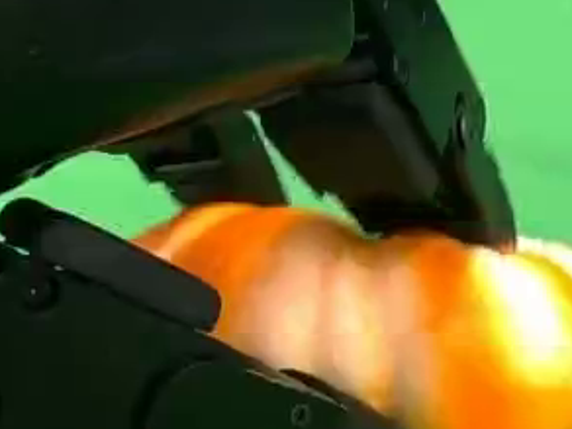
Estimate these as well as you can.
the roll seen at (416, 359)–pixel (502, 316) distance - 1.8 centimetres
the roll seen at (416, 359) distance from viewpoint - 13.5 centimetres
sensor-to-pixel (345, 361) distance - 13.5 centimetres
pixel (500, 420) distance from lens - 13.4 centimetres
